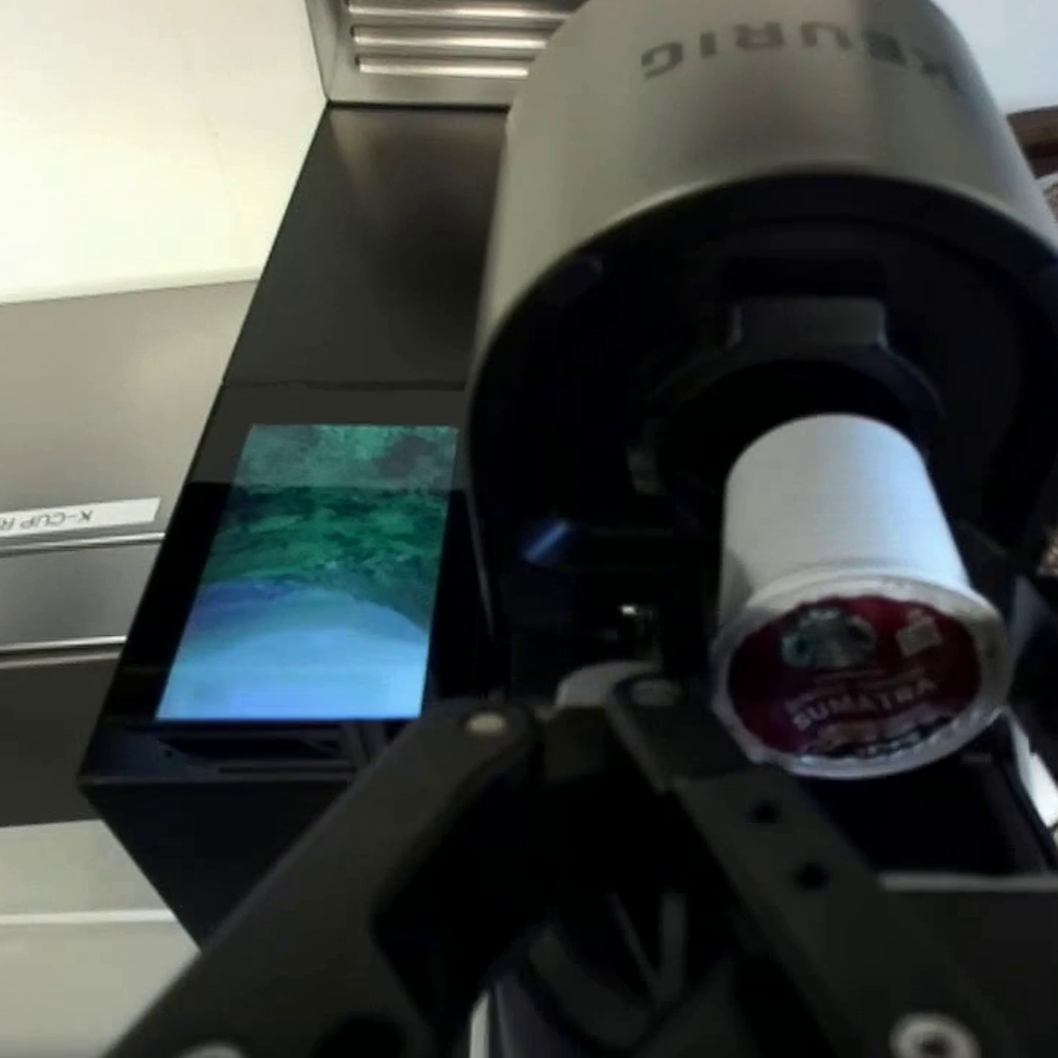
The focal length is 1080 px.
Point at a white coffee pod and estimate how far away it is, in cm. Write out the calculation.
Location: (838, 501)
Opposite edges: (858, 416), (858, 778)
Span in pixels = 778 − 416 = 362 px
Real span ≈ 5.8 cm
Distance = focal length × real span ÷ span in pixels = 1080 × 5.8 ÷ 362 = 17.3 cm
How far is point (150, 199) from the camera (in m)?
0.478
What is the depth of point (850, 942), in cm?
7.8
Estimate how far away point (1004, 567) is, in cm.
17.2
